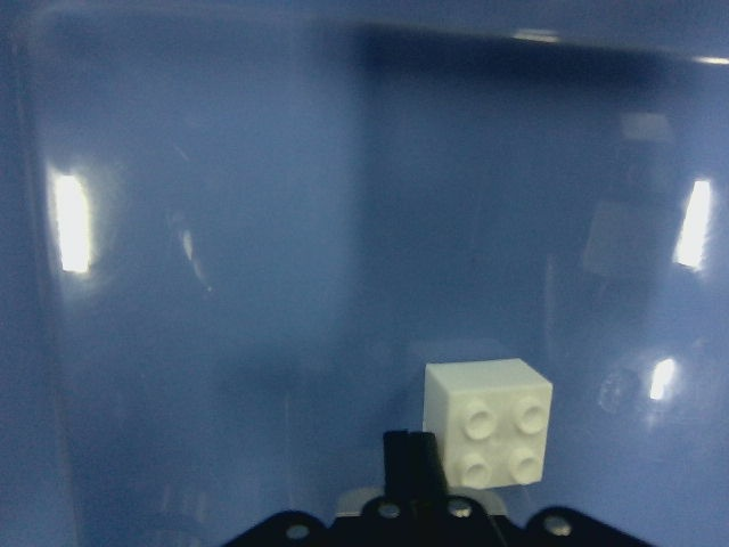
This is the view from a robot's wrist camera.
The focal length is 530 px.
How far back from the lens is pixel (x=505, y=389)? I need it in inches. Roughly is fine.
About 6 in.

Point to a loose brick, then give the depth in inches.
(x=490, y=425), 6 in

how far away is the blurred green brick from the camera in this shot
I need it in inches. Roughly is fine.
Blurred green brick not found.

